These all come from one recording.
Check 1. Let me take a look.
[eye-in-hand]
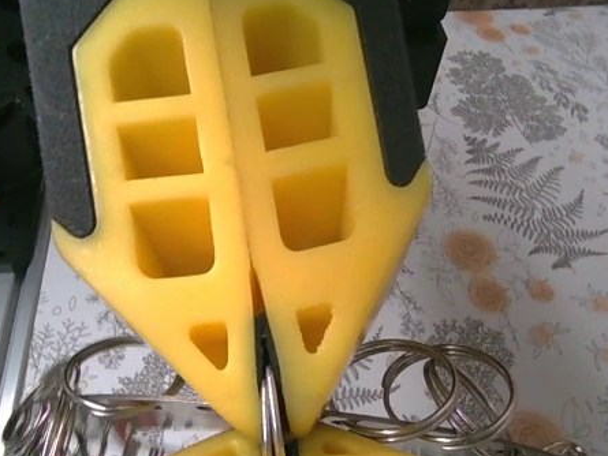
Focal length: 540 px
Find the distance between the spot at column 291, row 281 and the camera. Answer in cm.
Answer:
7.1
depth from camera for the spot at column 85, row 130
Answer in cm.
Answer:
7.1
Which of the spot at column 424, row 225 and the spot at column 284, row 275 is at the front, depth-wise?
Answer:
spot at column 284, row 275
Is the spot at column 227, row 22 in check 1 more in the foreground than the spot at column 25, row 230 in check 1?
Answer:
Yes
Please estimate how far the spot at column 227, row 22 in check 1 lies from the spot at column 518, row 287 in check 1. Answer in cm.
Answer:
36.9
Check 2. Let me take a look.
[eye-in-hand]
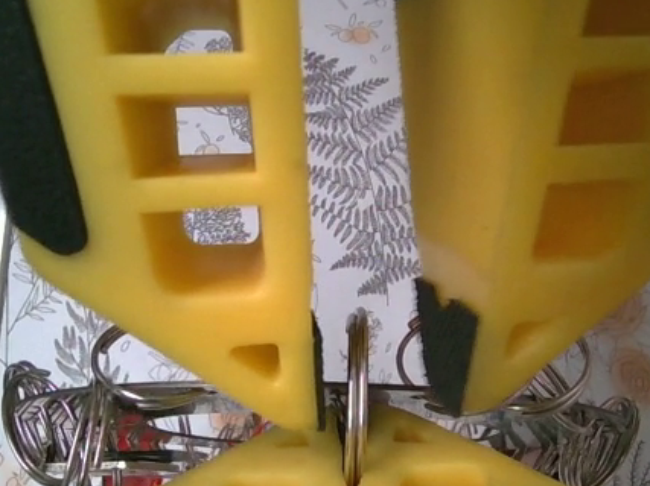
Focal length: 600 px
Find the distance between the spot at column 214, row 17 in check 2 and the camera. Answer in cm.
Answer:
6.4
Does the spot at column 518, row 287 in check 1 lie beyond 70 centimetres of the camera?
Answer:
No
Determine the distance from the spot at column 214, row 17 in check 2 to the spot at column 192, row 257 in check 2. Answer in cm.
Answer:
2.6
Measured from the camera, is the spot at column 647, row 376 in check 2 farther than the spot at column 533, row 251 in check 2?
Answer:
Yes
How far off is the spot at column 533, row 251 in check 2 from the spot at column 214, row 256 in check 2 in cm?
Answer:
3.4
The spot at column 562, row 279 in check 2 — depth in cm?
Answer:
6.4
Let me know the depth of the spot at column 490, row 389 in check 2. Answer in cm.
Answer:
7.1
